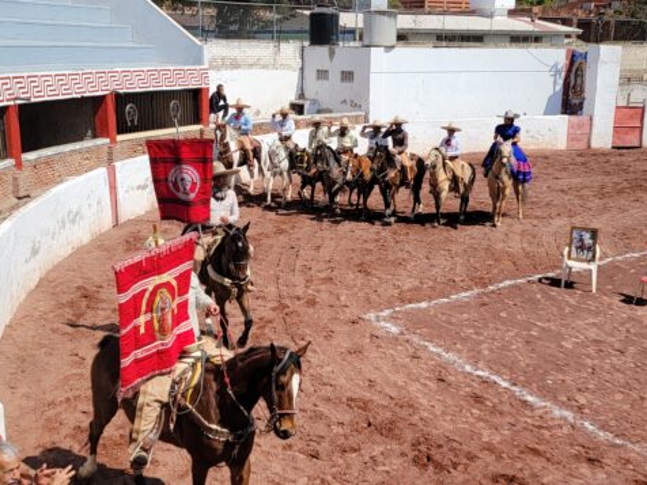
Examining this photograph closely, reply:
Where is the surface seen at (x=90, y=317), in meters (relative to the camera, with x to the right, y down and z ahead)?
(-3.54, 1.13, 12.77)

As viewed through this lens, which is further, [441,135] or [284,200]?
[441,135]

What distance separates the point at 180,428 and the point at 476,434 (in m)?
3.68

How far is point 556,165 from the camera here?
2812cm

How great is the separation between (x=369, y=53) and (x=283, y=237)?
13514 millimetres

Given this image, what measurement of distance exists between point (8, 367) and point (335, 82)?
22.6 metres

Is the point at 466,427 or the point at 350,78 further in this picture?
the point at 350,78

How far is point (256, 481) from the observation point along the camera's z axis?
816 cm

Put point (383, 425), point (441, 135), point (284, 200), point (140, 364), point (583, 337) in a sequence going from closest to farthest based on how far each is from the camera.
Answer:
point (140, 364) → point (383, 425) → point (583, 337) → point (284, 200) → point (441, 135)

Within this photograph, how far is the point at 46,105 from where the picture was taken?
22.9 meters

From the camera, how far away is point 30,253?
45.5ft

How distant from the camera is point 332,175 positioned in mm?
20265

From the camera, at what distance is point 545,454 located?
8.85 metres

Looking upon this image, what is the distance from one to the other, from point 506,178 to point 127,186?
867 cm

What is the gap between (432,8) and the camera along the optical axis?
47295 millimetres

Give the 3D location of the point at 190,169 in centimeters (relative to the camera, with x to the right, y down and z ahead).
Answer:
(-171, -95, 1087)

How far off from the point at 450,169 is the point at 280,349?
44.2ft

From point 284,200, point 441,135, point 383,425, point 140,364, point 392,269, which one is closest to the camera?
point 140,364

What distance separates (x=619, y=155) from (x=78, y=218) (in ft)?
67.8

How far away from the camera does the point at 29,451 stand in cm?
850

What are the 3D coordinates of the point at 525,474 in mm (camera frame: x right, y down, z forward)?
(2023, 2329, 8398)

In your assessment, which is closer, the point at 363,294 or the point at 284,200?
the point at 363,294

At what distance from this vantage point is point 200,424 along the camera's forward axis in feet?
22.3
